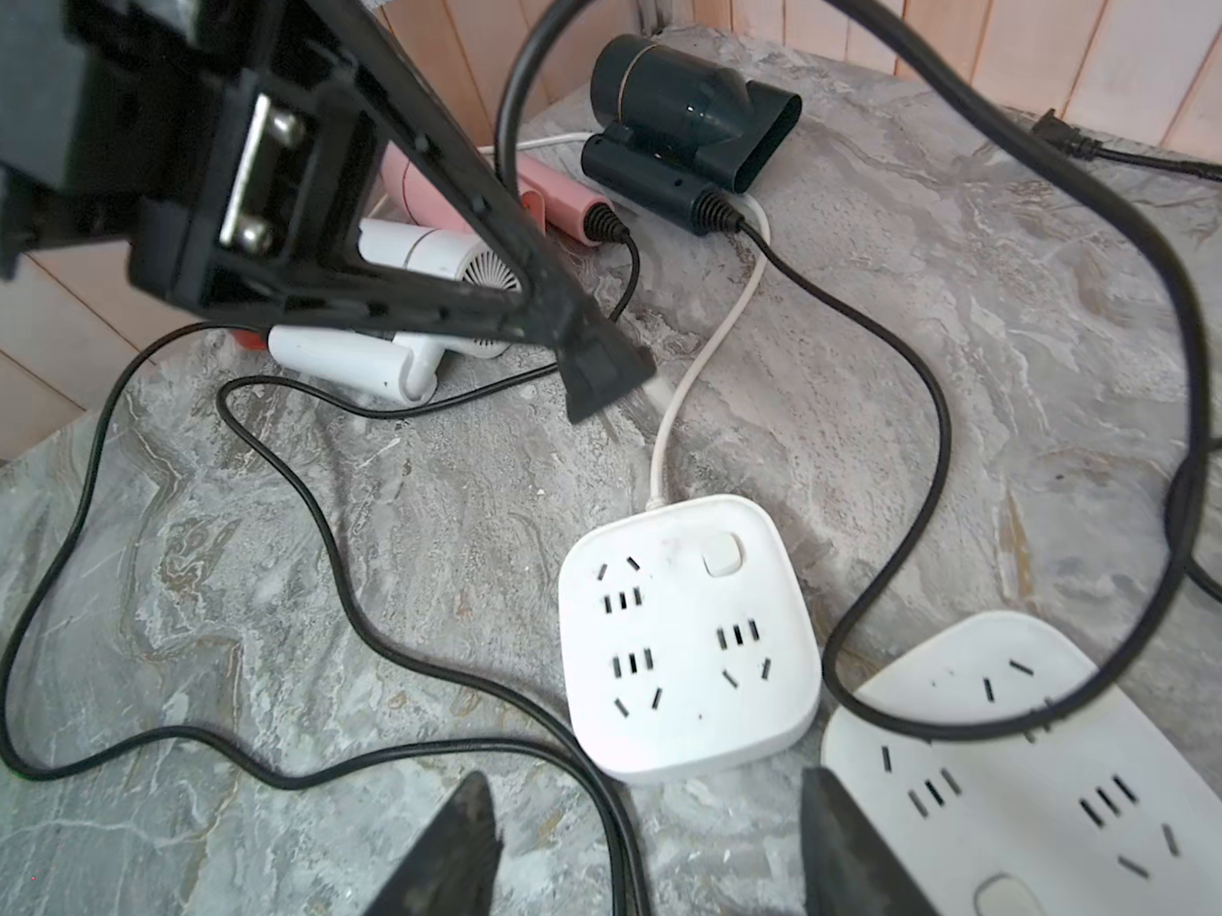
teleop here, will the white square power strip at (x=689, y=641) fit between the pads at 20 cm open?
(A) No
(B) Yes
B
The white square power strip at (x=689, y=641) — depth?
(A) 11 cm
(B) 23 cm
B
